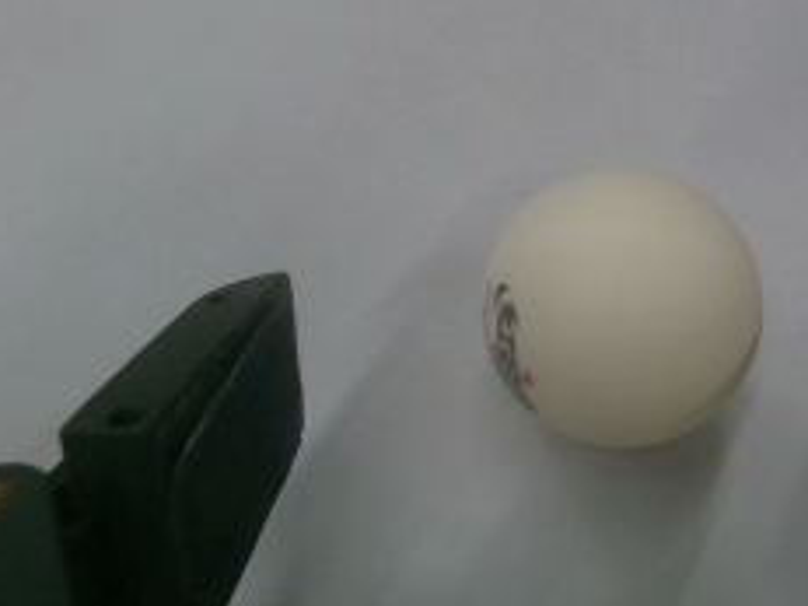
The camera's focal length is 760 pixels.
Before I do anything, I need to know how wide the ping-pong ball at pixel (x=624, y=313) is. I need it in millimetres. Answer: 37 millimetres
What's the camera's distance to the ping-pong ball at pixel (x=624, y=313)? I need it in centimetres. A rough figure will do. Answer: 9 centimetres
